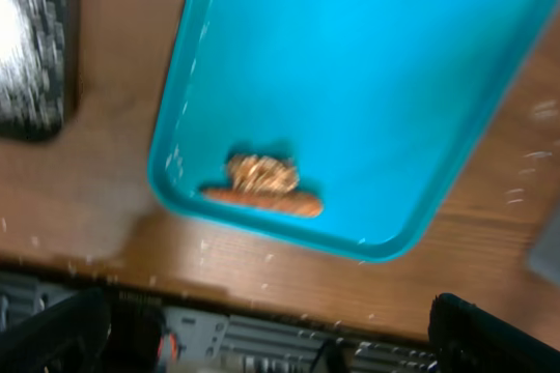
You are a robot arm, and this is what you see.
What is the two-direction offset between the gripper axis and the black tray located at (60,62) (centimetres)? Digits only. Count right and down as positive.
-17.4, -4.3

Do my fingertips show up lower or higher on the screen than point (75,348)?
higher

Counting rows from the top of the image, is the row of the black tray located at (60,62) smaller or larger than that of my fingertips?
smaller

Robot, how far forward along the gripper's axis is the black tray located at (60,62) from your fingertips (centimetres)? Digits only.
22.3

